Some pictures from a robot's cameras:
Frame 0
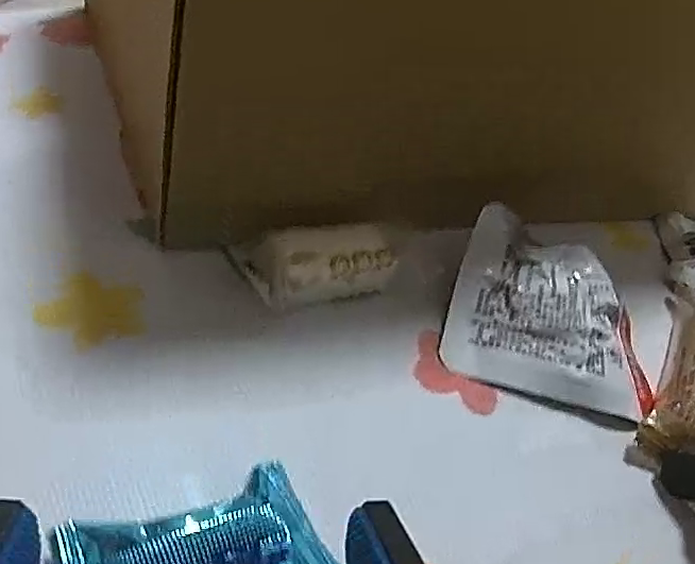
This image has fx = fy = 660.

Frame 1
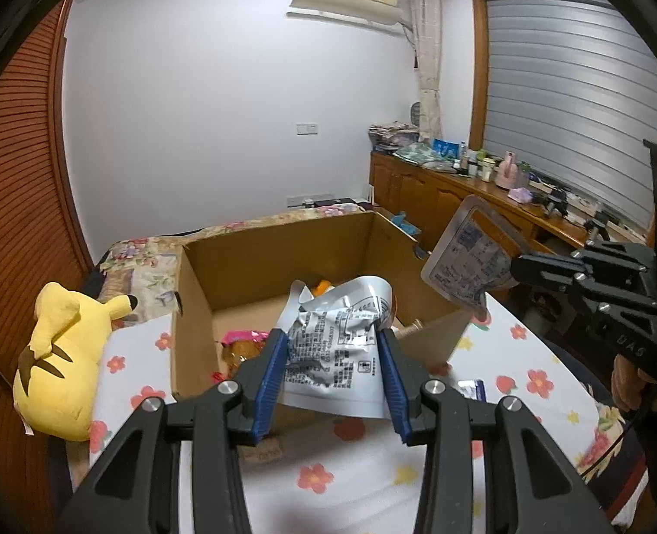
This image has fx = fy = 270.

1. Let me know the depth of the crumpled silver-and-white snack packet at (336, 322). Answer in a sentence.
The z-distance from the camera to the crumpled silver-and-white snack packet at (336, 322) is 11.2 cm.
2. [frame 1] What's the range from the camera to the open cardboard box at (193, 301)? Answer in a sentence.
The open cardboard box at (193, 301) is at a depth of 30.0 cm.
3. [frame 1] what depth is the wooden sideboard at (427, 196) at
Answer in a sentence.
The wooden sideboard at (427, 196) lies at roughly 171.0 cm from the camera.
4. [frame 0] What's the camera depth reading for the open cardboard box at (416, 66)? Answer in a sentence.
Along the camera's viewing axis, the open cardboard box at (416, 66) is 18.9 cm out.
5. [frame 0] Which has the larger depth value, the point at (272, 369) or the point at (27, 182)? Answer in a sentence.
Of the point at (272, 369) and the point at (27, 182), the one farther from the camera is the point at (27, 182).
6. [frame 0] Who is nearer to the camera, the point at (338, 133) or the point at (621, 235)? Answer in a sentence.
For the point at (338, 133) versus the point at (621, 235), closer to the camera is the point at (338, 133).
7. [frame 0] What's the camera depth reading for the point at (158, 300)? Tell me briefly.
The scene depth at the point at (158, 300) is 19.2 cm.
